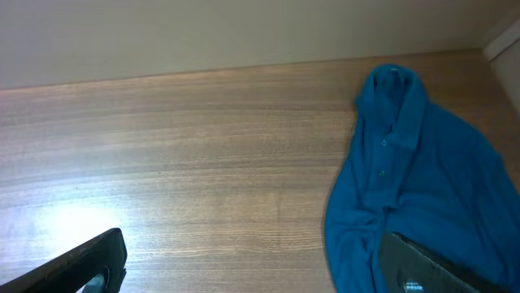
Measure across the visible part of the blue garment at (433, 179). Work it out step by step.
True size: about 29.7 cm
Edge pixels: (336, 179), (509, 179)
Size in the image = 509 - 336 = 173 px
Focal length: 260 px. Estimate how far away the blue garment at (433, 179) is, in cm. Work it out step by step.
Distance = focal length * true size / size in the image = 260 * 29.7 / 173 = 44.6 cm
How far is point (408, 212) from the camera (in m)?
0.425
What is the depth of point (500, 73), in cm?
55.5
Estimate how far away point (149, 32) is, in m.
0.483
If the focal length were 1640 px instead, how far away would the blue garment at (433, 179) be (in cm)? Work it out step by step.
Distance = focal length * true size / size in the image = 1640 * 29.7 / 173 = 281.5 cm
